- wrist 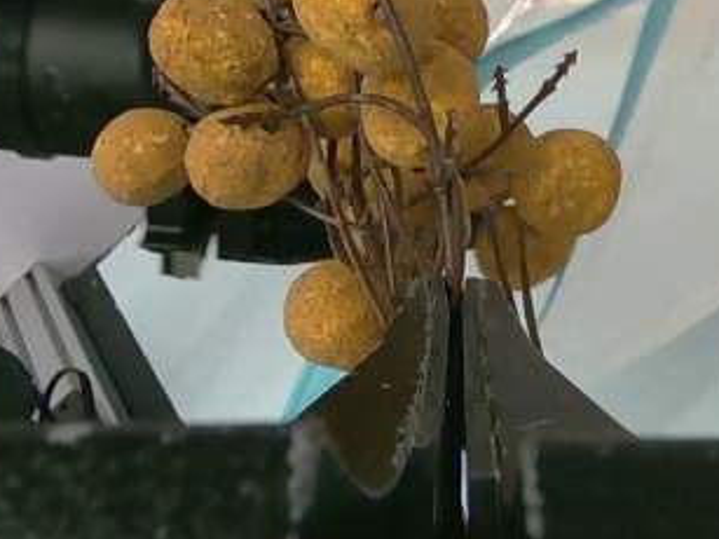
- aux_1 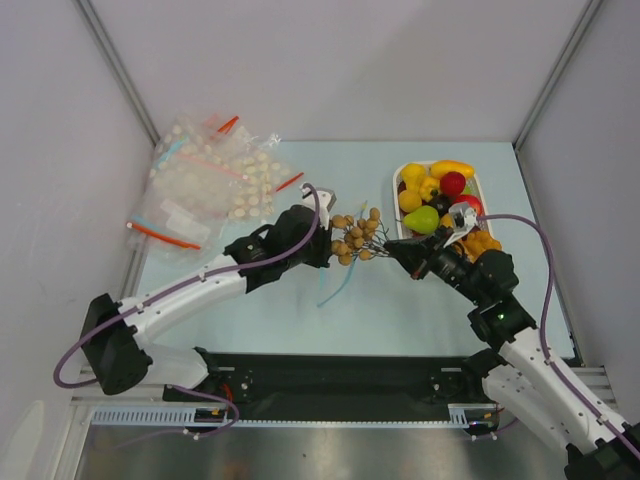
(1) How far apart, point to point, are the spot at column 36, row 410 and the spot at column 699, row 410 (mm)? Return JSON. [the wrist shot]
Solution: {"value_mm": 394}
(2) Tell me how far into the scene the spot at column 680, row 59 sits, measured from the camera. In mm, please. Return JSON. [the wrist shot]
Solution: {"value_mm": 474}
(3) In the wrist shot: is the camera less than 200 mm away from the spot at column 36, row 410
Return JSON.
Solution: {"value": false}
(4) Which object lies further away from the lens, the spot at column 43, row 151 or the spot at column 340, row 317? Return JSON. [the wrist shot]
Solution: {"value": "spot at column 43, row 151"}
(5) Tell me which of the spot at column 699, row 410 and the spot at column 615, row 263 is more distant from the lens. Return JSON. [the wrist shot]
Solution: {"value": "spot at column 615, row 263"}
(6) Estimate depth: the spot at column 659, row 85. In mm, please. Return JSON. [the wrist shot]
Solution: {"value_mm": 474}
